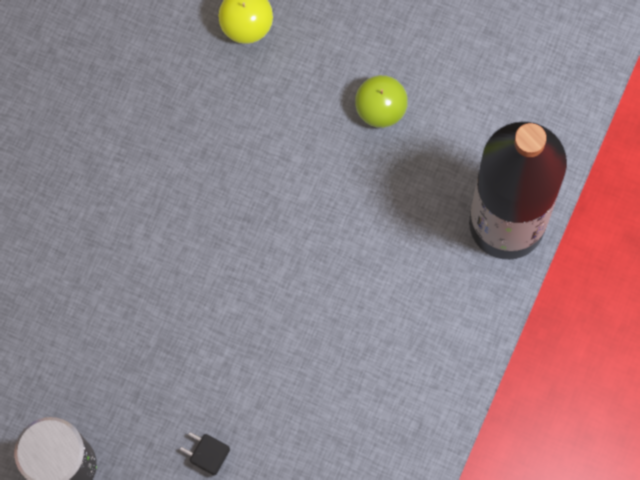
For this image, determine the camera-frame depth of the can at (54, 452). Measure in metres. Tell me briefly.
About 1.99 m.
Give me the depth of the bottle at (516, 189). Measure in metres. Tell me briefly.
About 1.91 m.
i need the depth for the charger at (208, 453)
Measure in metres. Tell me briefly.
Close to 2.08 m.
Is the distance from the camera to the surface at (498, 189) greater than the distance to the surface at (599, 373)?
no
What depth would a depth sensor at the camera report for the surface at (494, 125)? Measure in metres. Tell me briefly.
The depth is 2.19 m.
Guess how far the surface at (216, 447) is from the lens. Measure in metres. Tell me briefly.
About 2.08 m.
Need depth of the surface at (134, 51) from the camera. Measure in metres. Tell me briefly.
2.22 m, roughly.
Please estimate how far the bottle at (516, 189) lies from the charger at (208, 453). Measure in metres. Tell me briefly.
Approximately 0.47 m.
